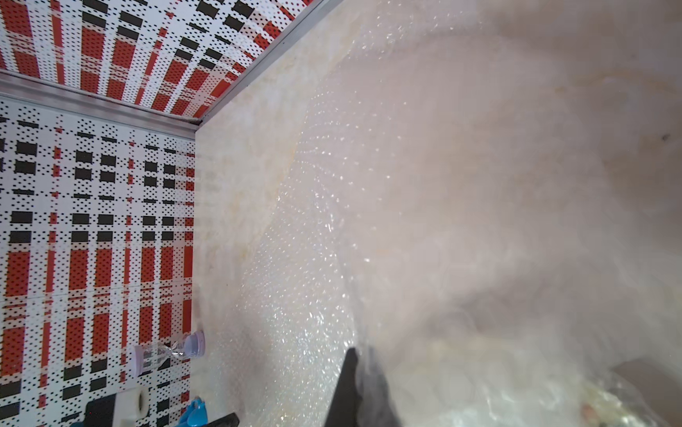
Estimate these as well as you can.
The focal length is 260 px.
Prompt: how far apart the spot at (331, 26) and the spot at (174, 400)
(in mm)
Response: about 747 millimetres

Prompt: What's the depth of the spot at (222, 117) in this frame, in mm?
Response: about 483 millimetres

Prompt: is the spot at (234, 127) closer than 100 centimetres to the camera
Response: yes

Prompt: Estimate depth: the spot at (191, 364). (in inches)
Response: about 21.4 inches

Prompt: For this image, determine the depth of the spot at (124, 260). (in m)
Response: about 0.557 metres

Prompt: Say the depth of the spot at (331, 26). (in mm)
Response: about 271 millimetres

